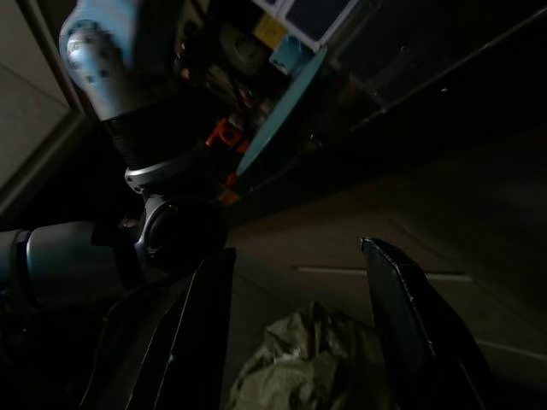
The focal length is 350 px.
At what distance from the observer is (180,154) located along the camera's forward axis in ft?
0.85

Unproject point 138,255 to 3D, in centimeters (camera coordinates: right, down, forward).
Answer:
(-10.1, 4.4, 26.0)

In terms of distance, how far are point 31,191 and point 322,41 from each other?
739 millimetres

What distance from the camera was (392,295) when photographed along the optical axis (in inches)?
3.33

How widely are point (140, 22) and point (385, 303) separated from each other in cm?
21.8

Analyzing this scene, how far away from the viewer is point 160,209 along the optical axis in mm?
250

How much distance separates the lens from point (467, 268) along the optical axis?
0.34m

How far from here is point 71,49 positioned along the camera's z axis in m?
0.22

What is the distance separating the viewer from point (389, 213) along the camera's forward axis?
1.068 feet

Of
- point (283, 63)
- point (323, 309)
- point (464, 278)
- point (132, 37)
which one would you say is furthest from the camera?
point (323, 309)

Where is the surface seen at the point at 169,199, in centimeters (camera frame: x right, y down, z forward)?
(-7.6, 0.2, 25.5)

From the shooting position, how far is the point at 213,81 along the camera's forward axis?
89.9 cm

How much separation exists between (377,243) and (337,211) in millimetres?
281

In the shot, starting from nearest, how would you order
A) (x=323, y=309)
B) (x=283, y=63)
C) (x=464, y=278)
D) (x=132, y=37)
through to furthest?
(x=132, y=37) < (x=464, y=278) < (x=283, y=63) < (x=323, y=309)

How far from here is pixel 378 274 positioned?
0.318 feet

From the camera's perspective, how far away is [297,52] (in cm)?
70.7

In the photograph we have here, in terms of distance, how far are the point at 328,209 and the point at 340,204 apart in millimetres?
29

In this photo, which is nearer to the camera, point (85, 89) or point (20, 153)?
point (85, 89)

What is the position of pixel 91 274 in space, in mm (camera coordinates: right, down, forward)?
(-134, 58, 254)

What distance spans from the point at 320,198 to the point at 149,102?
207mm

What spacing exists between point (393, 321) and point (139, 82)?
225 mm

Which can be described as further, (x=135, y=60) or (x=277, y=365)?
(x=277, y=365)

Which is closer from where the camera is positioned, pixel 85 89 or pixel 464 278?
pixel 85 89
